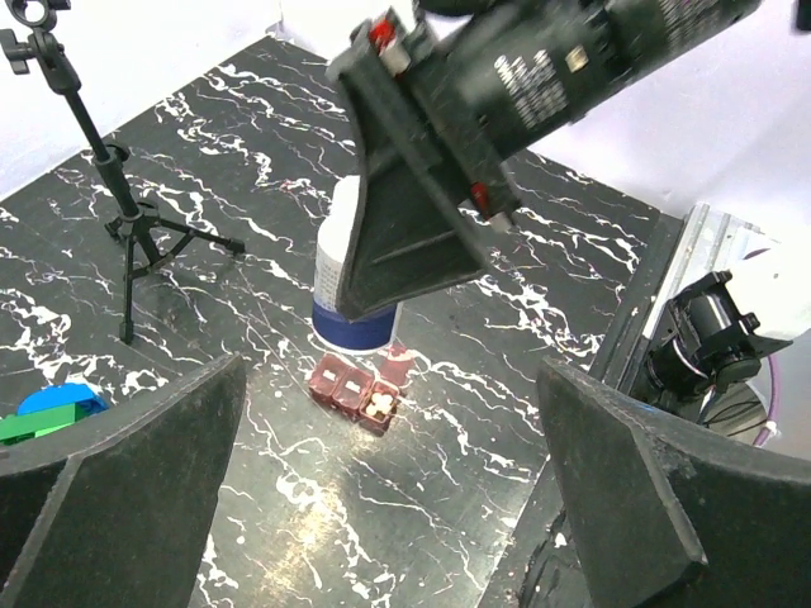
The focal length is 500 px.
The span of the reddish pill box at (x=375, y=421) along its longest direction is 1.9 inches.
Width-wise, the reddish pill box at (x=375, y=421) comes in at 1.3 inches.
